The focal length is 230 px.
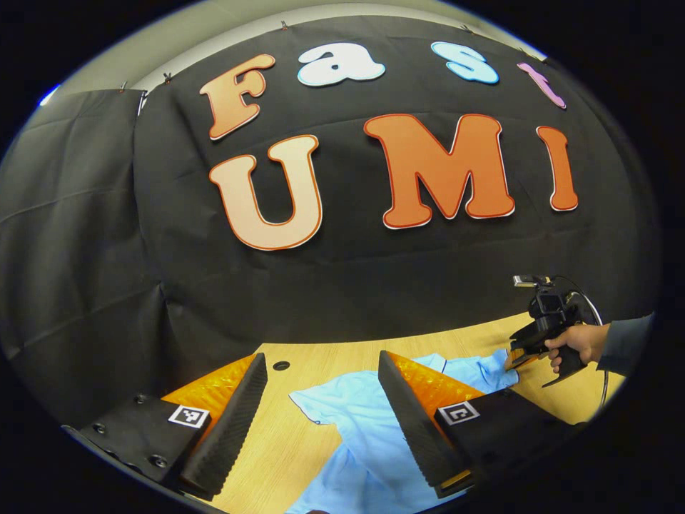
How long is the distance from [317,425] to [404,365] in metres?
0.403

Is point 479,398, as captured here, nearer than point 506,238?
Yes

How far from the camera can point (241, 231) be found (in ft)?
2.032

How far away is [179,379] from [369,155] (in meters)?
1.006

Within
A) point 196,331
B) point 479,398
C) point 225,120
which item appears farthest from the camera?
point 196,331

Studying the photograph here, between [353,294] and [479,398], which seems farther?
[353,294]

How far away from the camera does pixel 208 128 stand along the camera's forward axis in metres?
0.536

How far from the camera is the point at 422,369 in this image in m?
0.118

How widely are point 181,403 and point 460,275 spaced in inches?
25.19

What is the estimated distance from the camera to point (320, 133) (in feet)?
1.639

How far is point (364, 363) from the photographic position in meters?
0.575

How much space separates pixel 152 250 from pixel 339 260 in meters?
0.663

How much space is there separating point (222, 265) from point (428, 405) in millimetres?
730

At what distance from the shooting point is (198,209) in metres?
0.619

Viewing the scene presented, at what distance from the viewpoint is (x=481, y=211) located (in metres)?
0.480

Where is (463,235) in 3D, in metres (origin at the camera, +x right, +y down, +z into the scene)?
(0.306, -0.061, 0.517)

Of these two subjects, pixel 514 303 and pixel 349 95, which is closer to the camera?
pixel 349 95

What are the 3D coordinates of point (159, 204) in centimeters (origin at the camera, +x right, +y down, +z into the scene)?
(-62.5, -21.5, 58.4)

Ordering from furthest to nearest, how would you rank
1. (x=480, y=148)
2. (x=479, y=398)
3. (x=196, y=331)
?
(x=196, y=331) → (x=480, y=148) → (x=479, y=398)

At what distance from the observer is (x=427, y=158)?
0.472 meters

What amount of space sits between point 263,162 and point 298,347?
0.675 meters

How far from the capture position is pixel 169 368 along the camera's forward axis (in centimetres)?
53.6

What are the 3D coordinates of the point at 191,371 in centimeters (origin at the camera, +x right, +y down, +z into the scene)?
(-53.2, 47.0, 58.9)
